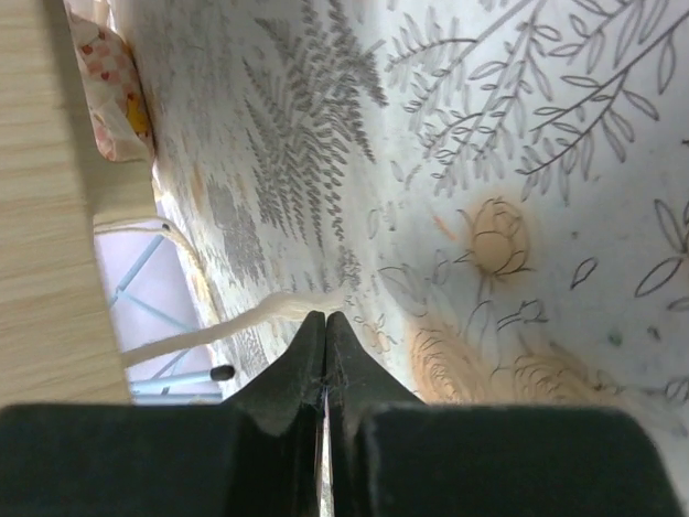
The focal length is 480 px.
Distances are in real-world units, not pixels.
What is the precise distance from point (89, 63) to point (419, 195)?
0.540 m

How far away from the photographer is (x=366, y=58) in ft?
0.437

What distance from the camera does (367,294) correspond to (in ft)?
0.577

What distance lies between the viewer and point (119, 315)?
76.1 cm

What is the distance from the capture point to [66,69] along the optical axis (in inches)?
3.50

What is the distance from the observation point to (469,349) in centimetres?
13.0

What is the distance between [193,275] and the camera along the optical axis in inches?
26.40

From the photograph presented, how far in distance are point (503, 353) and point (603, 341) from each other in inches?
1.16

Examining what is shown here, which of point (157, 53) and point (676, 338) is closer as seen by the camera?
point (676, 338)

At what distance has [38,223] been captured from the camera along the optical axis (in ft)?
0.308

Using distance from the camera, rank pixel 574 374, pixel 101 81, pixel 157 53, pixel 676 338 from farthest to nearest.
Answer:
pixel 101 81 → pixel 157 53 → pixel 574 374 → pixel 676 338

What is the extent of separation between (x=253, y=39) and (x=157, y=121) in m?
0.386

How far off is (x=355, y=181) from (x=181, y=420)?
0.435 feet

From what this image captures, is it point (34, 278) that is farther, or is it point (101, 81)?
point (101, 81)

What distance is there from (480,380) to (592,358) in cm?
4.0

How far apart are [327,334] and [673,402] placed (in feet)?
0.237

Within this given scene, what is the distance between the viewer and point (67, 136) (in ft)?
0.295

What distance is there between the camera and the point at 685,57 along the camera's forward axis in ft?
0.215

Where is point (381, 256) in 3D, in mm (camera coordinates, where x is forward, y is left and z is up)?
(158, -12, 1)

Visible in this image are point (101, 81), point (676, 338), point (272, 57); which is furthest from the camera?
point (101, 81)

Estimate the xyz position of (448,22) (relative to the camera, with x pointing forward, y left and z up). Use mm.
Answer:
(102, -22, 50)

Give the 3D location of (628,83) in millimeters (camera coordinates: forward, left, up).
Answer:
(73, -43, 27)

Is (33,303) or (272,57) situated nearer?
(33,303)
